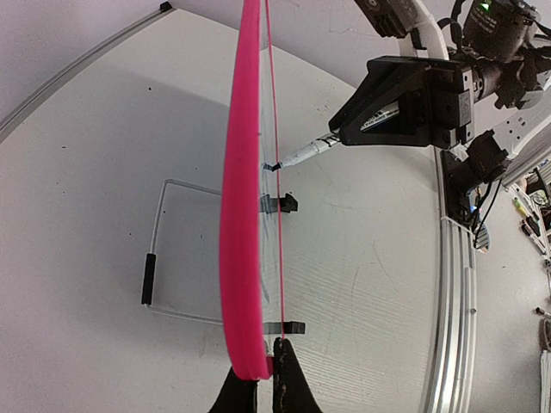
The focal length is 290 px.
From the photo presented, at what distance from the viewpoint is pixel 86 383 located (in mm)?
213

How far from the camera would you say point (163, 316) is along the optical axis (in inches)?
10.84

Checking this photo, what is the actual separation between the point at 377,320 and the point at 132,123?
1.430 feet

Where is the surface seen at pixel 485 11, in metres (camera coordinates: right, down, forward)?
(0.178, -0.156, 0.159)

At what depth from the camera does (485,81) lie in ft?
0.672

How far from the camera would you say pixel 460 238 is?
474 millimetres

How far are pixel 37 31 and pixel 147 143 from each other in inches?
11.11

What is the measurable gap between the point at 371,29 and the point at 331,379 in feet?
2.083

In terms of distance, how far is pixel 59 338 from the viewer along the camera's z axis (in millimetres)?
223

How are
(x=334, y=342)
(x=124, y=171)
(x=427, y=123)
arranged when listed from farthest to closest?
(x=124, y=171) > (x=334, y=342) > (x=427, y=123)

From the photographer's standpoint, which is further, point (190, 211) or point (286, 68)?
point (286, 68)

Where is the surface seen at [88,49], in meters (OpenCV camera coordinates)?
(-0.348, -0.294, 0.441)

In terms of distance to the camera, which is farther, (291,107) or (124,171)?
(291,107)

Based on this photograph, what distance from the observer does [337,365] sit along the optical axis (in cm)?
30.5

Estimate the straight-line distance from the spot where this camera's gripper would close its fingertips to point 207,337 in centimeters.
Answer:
21.6

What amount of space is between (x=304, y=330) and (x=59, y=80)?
1.754 feet

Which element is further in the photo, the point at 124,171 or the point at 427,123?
the point at 124,171

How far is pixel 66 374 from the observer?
208mm

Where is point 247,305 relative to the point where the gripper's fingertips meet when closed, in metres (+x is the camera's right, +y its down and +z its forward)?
(-0.004, -0.035, -0.048)

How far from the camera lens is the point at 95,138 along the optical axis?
13.71 inches

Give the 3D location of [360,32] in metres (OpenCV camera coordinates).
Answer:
(0.198, -0.364, 0.539)

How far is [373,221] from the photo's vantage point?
0.434 metres

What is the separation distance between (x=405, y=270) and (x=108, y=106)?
20.34 inches

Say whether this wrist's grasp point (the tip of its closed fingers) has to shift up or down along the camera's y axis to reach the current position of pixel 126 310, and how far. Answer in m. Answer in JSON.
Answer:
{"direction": "down", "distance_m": 0.061}

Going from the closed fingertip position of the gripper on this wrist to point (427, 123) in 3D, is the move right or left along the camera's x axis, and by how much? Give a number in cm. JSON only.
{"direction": "right", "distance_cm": 12.5}

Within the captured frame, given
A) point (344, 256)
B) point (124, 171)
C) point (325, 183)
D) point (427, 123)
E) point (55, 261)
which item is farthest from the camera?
point (325, 183)

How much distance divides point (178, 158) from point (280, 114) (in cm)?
19.7
